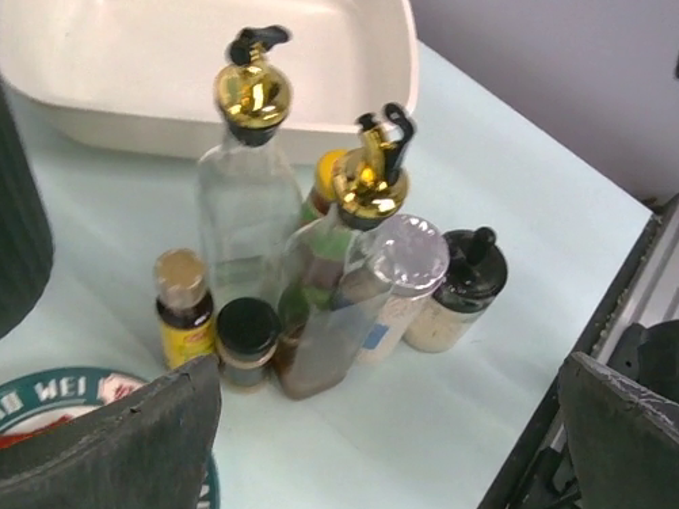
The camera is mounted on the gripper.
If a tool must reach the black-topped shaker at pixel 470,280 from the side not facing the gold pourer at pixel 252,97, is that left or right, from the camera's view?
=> Right.
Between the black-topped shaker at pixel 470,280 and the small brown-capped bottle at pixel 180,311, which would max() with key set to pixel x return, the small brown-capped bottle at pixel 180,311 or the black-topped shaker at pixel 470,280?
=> The black-topped shaker.
